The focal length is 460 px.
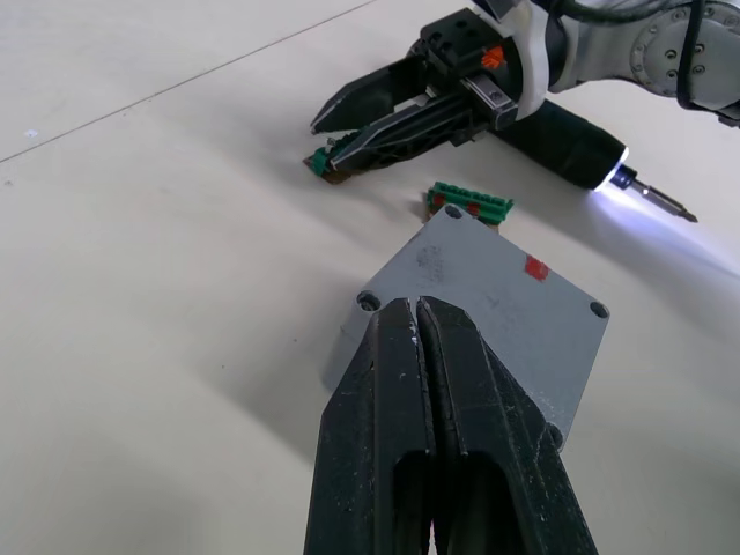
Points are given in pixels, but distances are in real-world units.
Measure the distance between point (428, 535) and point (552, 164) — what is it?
323 millimetres

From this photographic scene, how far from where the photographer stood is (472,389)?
0.06 meters

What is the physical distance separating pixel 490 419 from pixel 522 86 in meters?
0.22

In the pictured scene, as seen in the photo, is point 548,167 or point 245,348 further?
point 548,167

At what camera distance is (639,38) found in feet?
0.81

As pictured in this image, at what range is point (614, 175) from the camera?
0.33 metres

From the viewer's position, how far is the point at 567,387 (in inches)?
5.70

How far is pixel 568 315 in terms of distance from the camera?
0.16 m

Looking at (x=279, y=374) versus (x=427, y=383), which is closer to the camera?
(x=427, y=383)

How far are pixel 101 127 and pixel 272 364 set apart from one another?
169 mm

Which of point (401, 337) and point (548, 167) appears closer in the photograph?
point (401, 337)

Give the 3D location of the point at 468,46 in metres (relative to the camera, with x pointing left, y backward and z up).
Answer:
(-0.049, -0.226, 0.115)

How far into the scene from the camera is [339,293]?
0.726 feet

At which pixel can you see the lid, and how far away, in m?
[486,283], 0.163 m

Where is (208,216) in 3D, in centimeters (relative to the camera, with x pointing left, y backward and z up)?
(8.1, -22.9, 3.0)

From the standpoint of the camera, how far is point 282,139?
0.28 meters

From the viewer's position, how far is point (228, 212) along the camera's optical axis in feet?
0.77

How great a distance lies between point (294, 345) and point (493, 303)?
3.48 inches
